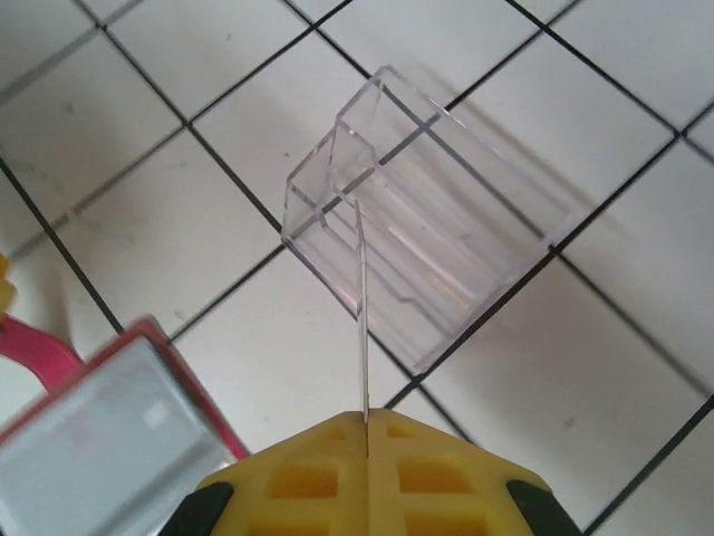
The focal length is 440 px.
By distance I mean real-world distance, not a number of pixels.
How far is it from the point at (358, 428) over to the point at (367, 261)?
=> 6.2 inches
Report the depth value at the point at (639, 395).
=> 8.3 inches
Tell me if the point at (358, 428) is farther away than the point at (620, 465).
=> no
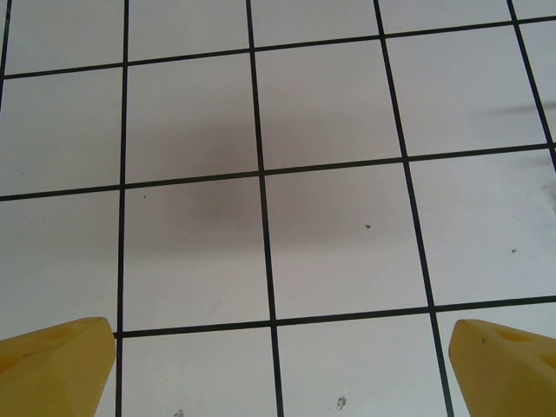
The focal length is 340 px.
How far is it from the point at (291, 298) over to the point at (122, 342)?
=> 4.4 inches
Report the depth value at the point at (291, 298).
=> 8.7 inches
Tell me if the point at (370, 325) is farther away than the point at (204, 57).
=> no
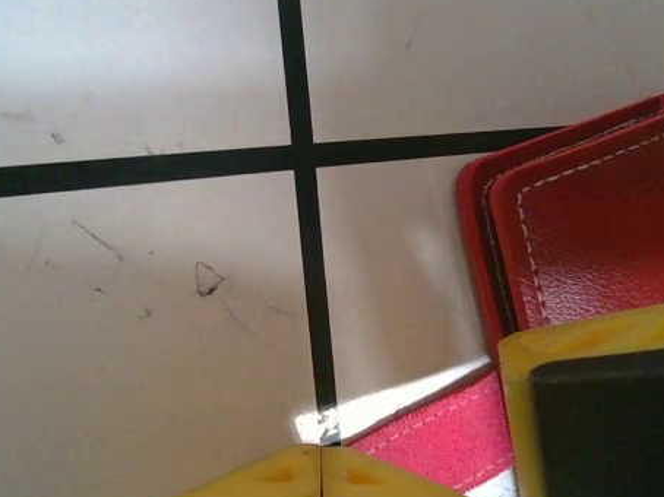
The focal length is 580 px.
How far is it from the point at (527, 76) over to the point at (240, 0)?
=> 2.3 inches
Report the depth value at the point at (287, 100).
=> 3.6 inches
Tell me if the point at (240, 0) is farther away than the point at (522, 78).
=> no
